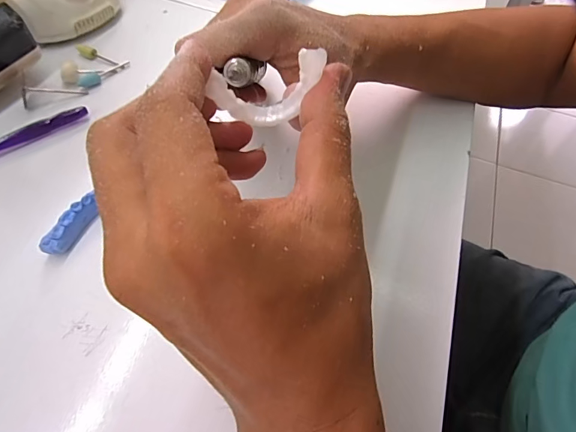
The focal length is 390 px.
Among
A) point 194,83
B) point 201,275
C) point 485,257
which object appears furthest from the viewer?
point 485,257

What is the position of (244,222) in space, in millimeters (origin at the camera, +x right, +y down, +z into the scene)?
(-13, 2, 115)

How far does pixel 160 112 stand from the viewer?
12.2cm

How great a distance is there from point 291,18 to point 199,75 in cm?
10.1

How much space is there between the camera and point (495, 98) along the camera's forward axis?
0.345m

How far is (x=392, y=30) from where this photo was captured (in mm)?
269

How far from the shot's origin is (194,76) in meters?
0.139

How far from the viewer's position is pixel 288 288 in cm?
12.1

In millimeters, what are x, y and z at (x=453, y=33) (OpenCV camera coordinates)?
(128, -141, 288)

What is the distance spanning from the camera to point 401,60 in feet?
0.920

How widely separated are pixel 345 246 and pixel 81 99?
29.5 cm

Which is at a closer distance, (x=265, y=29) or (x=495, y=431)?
(x=265, y=29)

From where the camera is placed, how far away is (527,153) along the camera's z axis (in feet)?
4.469

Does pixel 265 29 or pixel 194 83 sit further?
pixel 265 29

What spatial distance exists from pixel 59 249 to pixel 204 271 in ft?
0.582

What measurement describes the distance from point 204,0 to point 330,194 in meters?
0.381

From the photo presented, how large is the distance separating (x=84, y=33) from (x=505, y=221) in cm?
153.5

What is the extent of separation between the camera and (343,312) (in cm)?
13.4

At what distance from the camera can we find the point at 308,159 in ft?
0.493

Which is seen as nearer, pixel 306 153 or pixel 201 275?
pixel 201 275

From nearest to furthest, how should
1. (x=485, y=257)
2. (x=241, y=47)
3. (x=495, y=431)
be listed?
(x=241, y=47) < (x=495, y=431) < (x=485, y=257)

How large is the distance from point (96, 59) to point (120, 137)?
27.5cm

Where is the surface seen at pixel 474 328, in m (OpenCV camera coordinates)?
(0.235, 0.141, 0.498)
